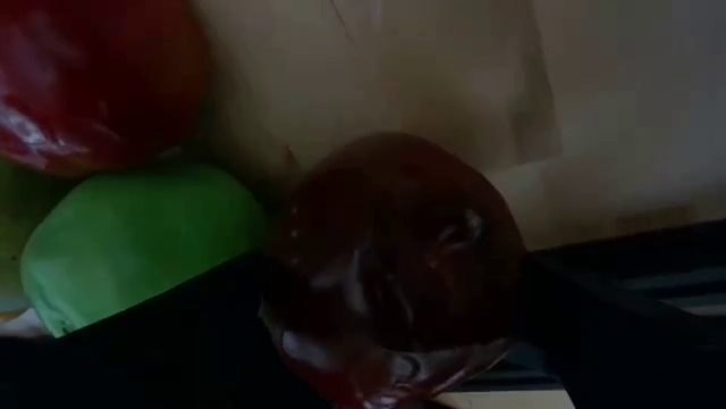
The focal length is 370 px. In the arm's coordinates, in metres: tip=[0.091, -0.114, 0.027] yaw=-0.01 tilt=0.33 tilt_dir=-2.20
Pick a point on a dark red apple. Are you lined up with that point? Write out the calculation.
Dark red apple: at (390, 267)
Where the gripper would land: (399, 272)
Gap right in the image ~ 0.000 m
Gap up in the image ~ 0.017 m
Image right, in the arm's axes = (cos(yaw), sin(yaw)) = (cos(-0.01), sin(-0.01)) = (1.000, -0.010)
Image up, in the arm's axes = (-sin(yaw), cos(yaw)) = (0.010, 1.000)
Move = gap right * image right + gap up * image up = 0.000 * (1.000, -0.010) + 0.017 * (0.010, 1.000) = (0.000, 0.017) m
Target = tip + move = (0.091, -0.114) + (0.000, 0.017) = (0.091, -0.097) m
Distance to move = sqrt(0.000**2 + 0.017**2) = 0.017 m
Lined up (within 0.02 m)? 0.017 < 0.02, so yes
